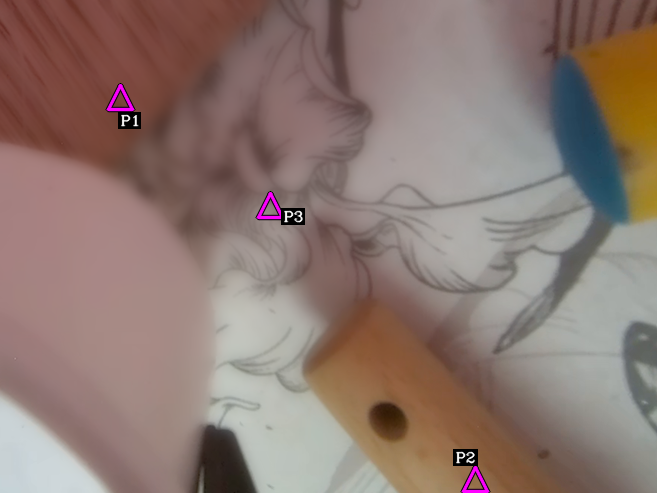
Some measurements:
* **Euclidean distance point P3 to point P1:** 4.2 cm
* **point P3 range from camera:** 11.9 cm
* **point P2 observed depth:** 10.6 cm
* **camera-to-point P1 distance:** 10.5 cm
